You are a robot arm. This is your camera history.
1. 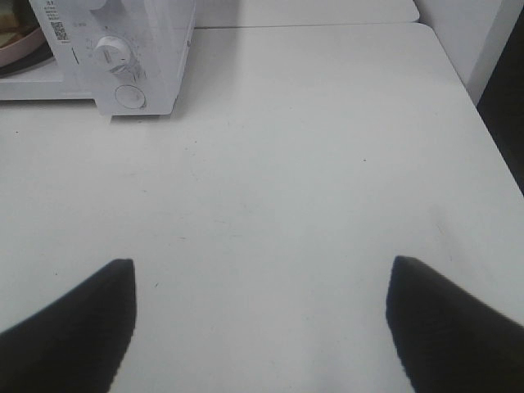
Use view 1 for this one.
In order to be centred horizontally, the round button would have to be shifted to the right.
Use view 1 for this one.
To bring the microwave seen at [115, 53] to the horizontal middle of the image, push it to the right.
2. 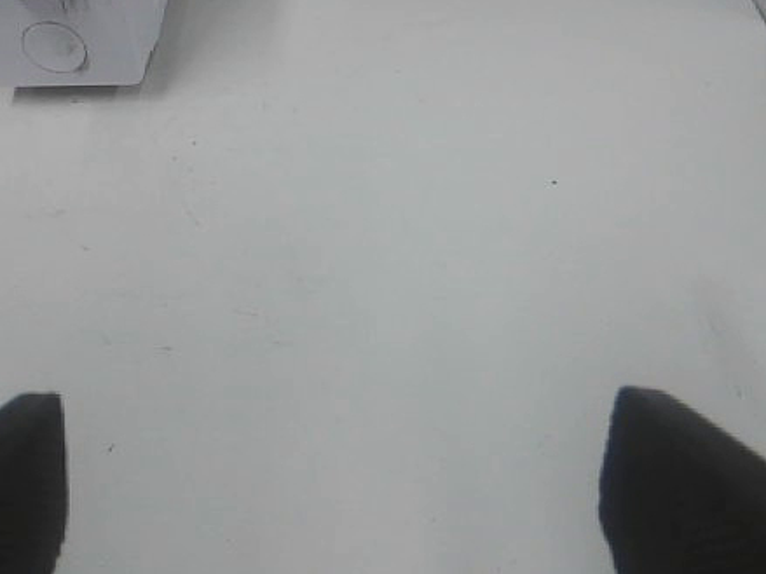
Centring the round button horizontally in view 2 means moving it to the right.
